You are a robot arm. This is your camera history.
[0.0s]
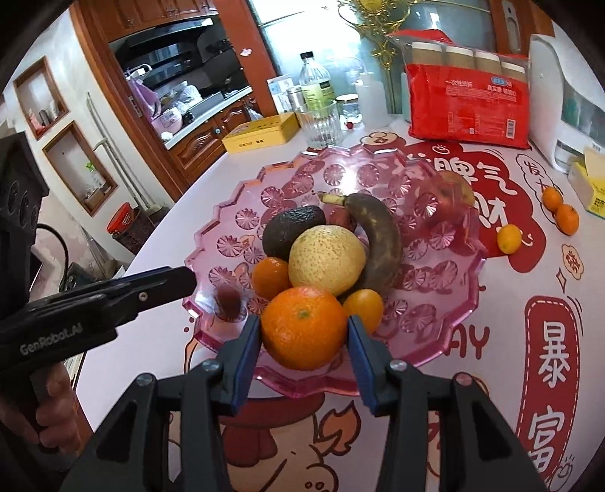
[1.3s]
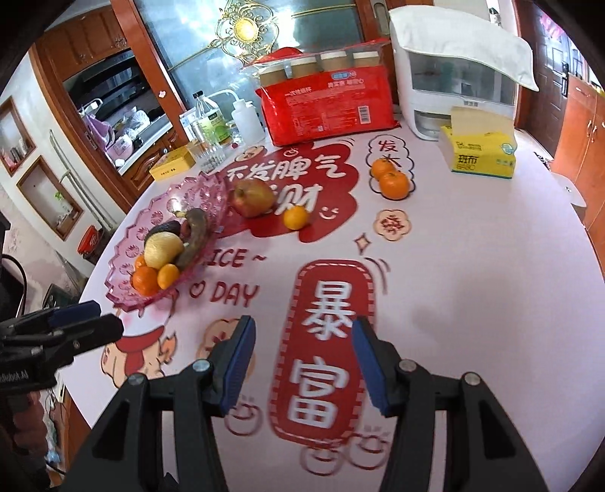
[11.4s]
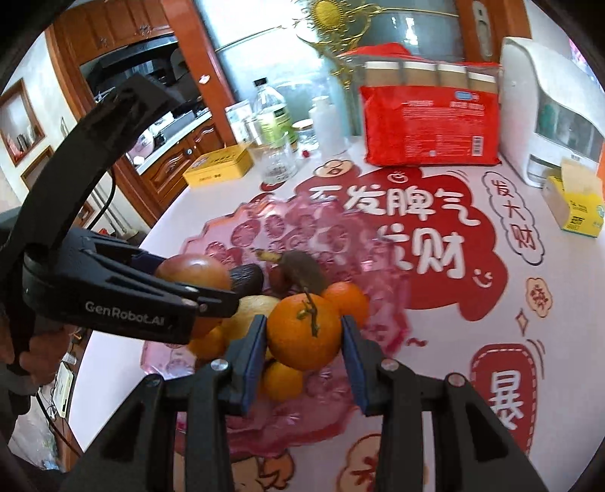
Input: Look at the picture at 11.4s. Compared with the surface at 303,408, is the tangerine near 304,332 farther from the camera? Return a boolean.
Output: False
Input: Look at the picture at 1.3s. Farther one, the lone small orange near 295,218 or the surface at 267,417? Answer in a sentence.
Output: The more distant is the lone small orange near 295,218.
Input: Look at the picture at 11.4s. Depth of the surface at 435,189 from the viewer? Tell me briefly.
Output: Roughly 320 millimetres.
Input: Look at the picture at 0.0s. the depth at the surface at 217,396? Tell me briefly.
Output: Around 65 millimetres.
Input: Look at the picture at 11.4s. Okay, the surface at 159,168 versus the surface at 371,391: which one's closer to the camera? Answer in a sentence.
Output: The surface at 371,391 is the nearer one.
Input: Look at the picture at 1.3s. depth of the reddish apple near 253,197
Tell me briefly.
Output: About 327 millimetres.
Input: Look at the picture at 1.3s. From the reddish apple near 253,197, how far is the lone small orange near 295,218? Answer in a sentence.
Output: It comes to 75 millimetres.
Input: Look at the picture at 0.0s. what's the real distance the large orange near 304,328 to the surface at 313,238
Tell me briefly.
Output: About 88 millimetres apart.
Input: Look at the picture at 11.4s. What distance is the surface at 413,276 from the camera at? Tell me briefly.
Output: Roughly 244 millimetres.
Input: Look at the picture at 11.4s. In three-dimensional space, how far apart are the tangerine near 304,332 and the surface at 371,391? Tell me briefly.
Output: roughly 42 millimetres
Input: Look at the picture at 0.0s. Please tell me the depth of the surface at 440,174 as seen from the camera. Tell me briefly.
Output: 194 millimetres or so.
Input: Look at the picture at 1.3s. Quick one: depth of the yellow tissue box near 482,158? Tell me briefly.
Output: Roughly 269 millimetres from the viewpoint.
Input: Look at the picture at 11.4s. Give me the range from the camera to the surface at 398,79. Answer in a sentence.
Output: I'd estimate 259 millimetres.
